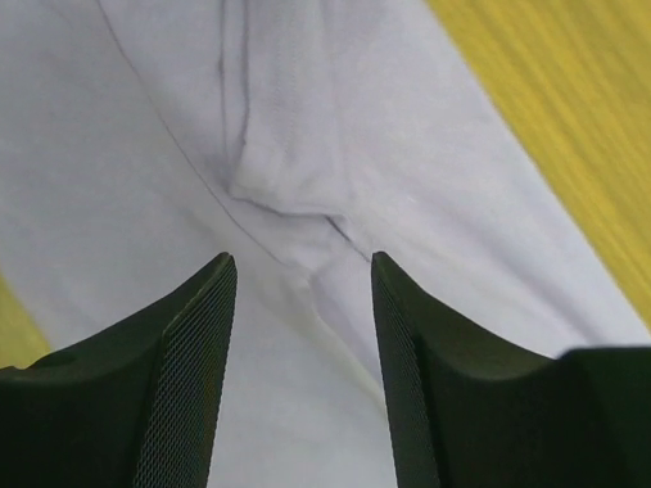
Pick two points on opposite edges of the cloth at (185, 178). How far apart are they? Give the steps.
True size ≈ 22.6 cm
Edge pixels: (17, 293), (429, 13)
Apparent size = sqrt((429 - 17)^2 + (293 - 13)^2) = 498 px
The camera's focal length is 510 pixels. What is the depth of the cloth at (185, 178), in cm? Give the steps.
Depth = focal length * true size / apparent size = 510 * 22.6 / 498 = 23.1 cm
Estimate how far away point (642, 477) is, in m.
0.029
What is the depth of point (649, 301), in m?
0.270
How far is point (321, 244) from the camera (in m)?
0.235
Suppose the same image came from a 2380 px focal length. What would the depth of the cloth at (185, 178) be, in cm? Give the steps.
Depth = focal length * true size / apparent size = 2380 * 22.6 / 498 = 108.0 cm
